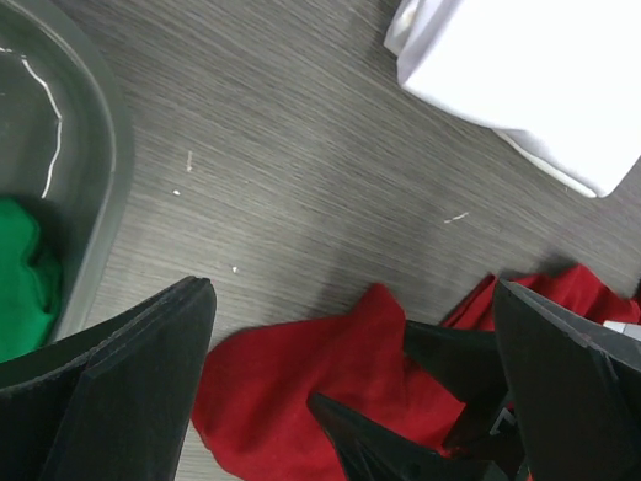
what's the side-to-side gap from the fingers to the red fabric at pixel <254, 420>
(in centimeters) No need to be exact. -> Left 6 cm
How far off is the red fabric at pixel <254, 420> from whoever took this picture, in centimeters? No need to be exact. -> 27 cm
